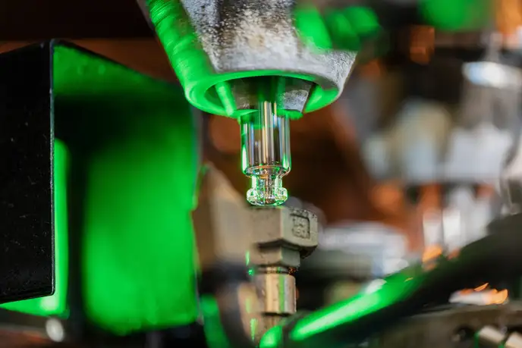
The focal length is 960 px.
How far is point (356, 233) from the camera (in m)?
0.44
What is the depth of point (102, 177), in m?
0.36
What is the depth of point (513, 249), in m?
0.26
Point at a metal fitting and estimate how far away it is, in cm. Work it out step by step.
Pixel: (282, 236)
Edges: (253, 243), (318, 227)
Size in pixels = sqrt((318 - 253)**2 + (243 - 227)**2) = 67 px
Actual size ~ 2.1 cm
Distance = focal length * actual size / size in pixels = 960 * 2.1 / 67 = 30.1 cm
